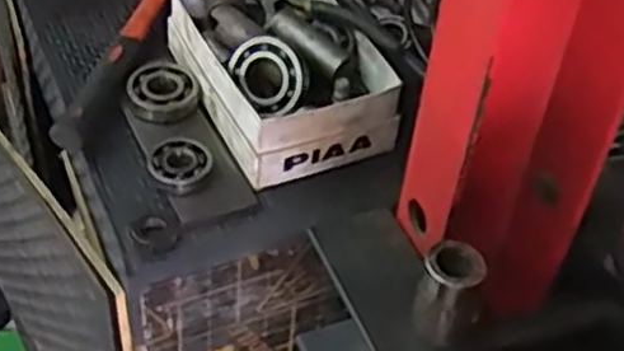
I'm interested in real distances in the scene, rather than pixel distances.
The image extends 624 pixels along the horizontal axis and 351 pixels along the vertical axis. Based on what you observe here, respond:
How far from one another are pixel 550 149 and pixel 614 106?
0.241 ft

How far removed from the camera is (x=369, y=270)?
0.53m

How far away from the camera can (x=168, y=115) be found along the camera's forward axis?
80.2 centimetres

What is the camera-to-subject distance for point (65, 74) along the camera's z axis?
0.85 metres

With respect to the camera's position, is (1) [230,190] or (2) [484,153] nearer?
(2) [484,153]

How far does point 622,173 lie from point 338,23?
0.876 ft

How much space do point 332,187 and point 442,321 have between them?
1.035 feet

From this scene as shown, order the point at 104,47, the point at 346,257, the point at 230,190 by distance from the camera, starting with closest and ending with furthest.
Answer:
1. the point at 346,257
2. the point at 230,190
3. the point at 104,47

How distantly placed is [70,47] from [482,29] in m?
0.52

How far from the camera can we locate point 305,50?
0.78m

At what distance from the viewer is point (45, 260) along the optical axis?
0.85 m

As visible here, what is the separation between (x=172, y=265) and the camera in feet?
2.29

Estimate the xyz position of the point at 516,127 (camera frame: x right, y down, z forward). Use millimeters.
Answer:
(117, -29, 544)

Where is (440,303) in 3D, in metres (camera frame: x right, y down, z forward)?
(0.064, 0.065, 0.481)

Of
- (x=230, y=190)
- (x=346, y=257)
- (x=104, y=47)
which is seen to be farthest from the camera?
(x=104, y=47)

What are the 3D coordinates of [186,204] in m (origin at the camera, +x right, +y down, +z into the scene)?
(-0.105, 0.024, 0.738)

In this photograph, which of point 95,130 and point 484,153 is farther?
point 95,130

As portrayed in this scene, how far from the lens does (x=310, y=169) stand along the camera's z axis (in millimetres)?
778

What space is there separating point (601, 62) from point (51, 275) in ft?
1.85

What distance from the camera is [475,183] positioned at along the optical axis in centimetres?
58.7

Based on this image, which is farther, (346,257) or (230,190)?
(230,190)

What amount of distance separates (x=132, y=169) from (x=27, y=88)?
281 mm

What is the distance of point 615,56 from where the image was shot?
1.568 ft
